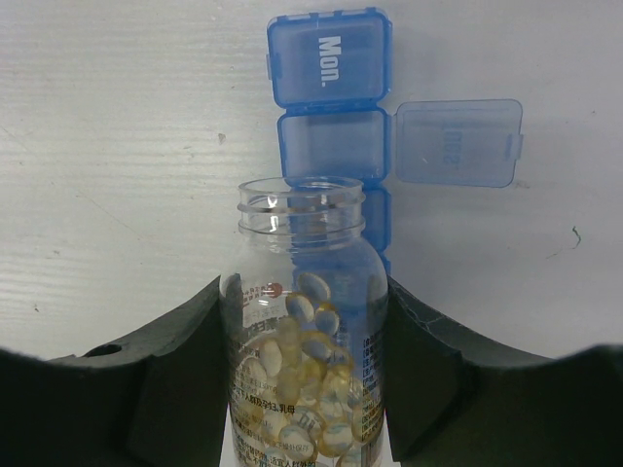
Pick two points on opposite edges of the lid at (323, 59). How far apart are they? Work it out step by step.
True size ≈ 4.0 cm
Edge pixels: (268, 63), (390, 56)
Apparent size = sqrt((390 - 268)^2 + (63 - 56)^2) = 122 px
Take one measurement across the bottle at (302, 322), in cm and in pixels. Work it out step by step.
True size ≈ 4.6 cm
Edge pixels: (223, 322), (384, 322)
Apparent size = 384 - 223 = 161 px
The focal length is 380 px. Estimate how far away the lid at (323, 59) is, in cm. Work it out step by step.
Distance from the camera = focal length * true size / apparent size = 380 * 4.0 / 122 = 12.5 cm
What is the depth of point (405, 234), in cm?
16.9
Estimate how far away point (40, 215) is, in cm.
17.6
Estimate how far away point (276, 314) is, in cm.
9.8
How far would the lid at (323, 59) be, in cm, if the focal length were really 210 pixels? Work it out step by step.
Distance from the camera = focal length * true size / apparent size = 210 * 4.0 / 122 = 6.9 cm
